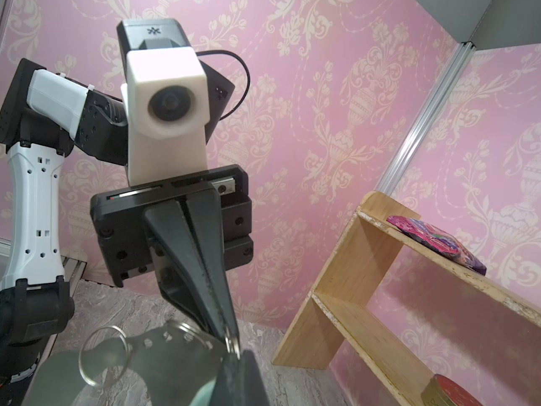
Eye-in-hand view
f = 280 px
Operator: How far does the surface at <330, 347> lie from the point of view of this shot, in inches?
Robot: 31.7
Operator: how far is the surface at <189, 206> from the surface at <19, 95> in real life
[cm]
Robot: 37.5
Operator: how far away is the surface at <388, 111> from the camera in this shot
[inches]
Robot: 34.6
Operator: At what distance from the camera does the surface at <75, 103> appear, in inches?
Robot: 12.1
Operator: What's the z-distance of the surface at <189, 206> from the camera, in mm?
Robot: 162
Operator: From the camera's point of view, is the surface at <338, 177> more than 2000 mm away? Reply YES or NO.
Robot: NO.
